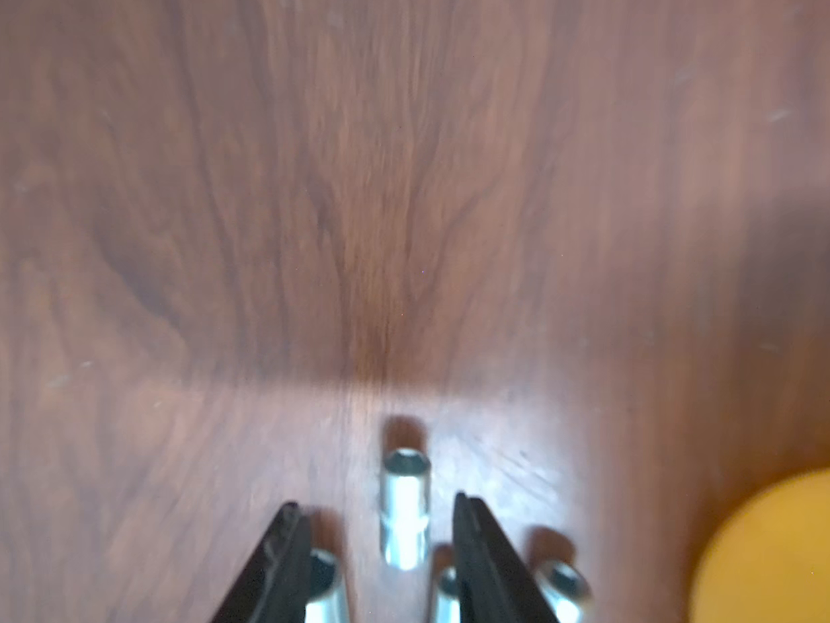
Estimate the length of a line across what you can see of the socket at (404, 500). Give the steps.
True span ≈ 3.5 cm
Edges: (402, 570), (407, 448)
Span in pixels = √((407 − 402)² + (570 − 448)²) = 122 px
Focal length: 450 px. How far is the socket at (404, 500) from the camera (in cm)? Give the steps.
Distance from the camera = focal length × true span / span in pixels = 450 × 3.5 / 122 = 12.9 cm
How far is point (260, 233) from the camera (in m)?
0.124
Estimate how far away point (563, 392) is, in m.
0.125
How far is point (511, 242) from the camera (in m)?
0.121
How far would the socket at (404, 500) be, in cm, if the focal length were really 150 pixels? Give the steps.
Distance from the camera = focal length × true span / span in pixels = 150 × 3.5 / 122 = 4.3 cm
